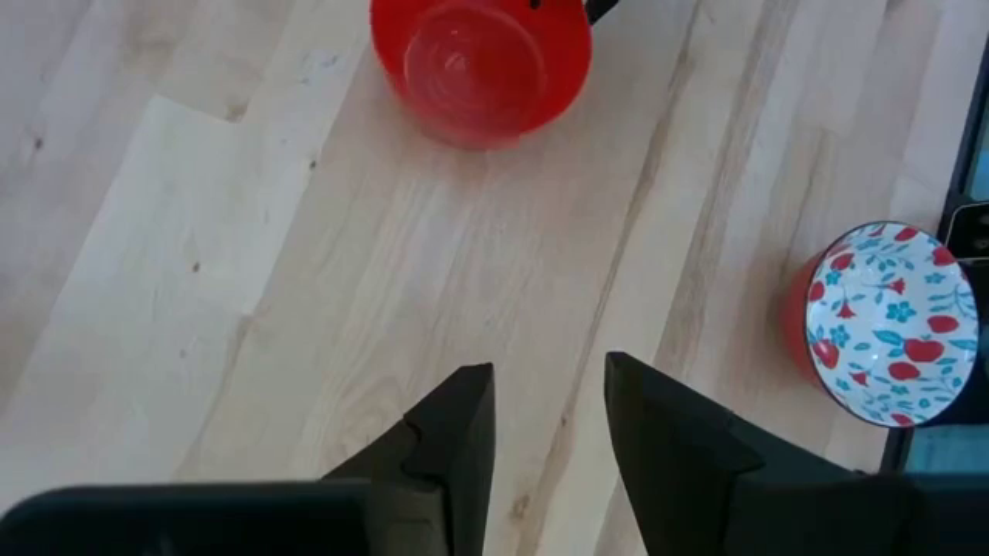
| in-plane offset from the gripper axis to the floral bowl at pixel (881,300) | Right: 244 mm, down: 68 mm. |
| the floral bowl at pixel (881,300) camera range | 329 mm. |
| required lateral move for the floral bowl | Right. |
